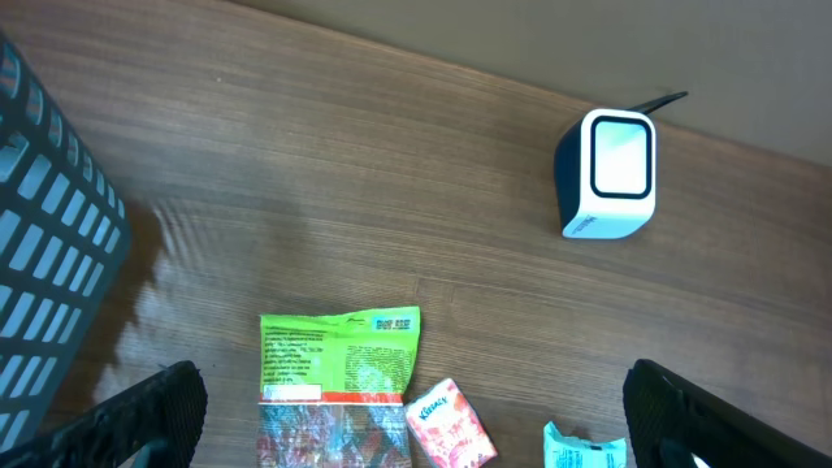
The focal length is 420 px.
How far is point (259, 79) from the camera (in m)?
0.47
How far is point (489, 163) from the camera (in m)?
0.49
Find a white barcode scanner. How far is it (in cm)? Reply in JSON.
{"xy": [605, 154], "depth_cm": 42.8}
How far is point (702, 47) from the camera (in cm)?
44.8
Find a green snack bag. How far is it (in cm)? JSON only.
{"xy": [339, 358], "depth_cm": 36.2}
